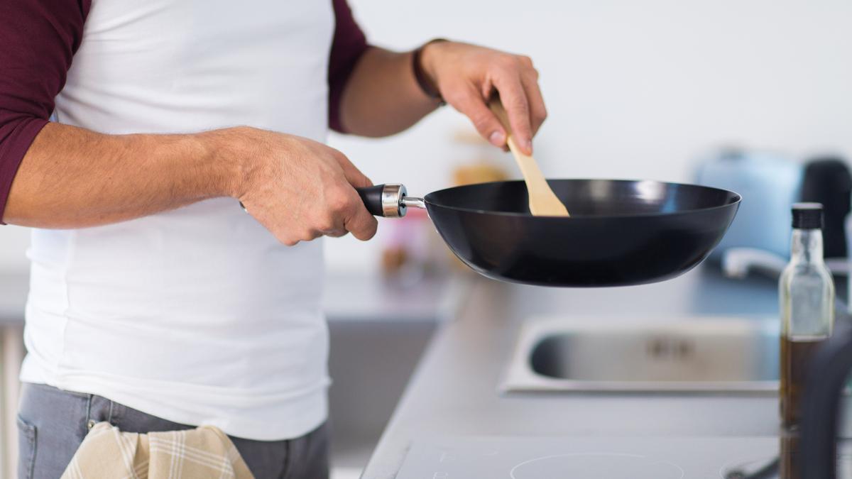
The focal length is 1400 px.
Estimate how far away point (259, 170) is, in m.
1.286
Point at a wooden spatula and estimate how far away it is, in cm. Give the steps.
Location: (530, 172)
Endpoints: (491, 97), (553, 216)
Span in pixels = √((553 − 491)² + (216 − 97)²) = 134 px
Physical span ≈ 12.7 cm
Depth = focal length × physical span / span in pixels = 1400 × 12.7 / 134 = 132.7 cm
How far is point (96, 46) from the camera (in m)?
1.338
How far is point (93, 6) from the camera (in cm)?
132.0
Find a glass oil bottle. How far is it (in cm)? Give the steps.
Location: (804, 306)
Endpoints: (792, 428), (812, 203)
Span in pixels = √((812 − 792)² + (428 − 203)²) = 226 px
Physical span ≈ 23.2 cm
Depth = focal length × physical span / span in pixels = 1400 × 23.2 / 226 = 143.7 cm
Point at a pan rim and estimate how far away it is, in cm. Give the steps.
Location: (608, 216)
Endpoints: (426, 201), (740, 199)
Span in pixels = √((740 − 426)² + (201 − 199)²) = 314 px
Physical span ≈ 27.4 cm
Depth = focal length × physical span / span in pixels = 1400 × 27.4 / 314 = 122.2 cm
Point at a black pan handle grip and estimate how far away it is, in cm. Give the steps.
Location: (384, 199)
Endpoints: (355, 190), (405, 204)
Span in pixels = √((405 − 355)² + (204 − 190)²) = 52 px
Physical span ≈ 4.6 cm
Depth = focal length × physical span / span in pixels = 1400 × 4.6 / 52 = 123.8 cm
